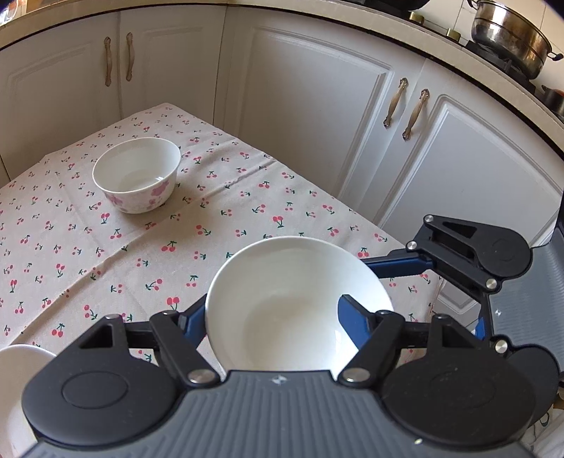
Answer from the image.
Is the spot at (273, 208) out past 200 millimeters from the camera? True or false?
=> true
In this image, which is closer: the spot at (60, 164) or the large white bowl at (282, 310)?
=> large white bowl at (282, 310)
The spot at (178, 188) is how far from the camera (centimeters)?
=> 31.5
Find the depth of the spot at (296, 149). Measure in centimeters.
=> 81.7
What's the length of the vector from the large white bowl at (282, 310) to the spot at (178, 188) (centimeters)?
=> 22.5
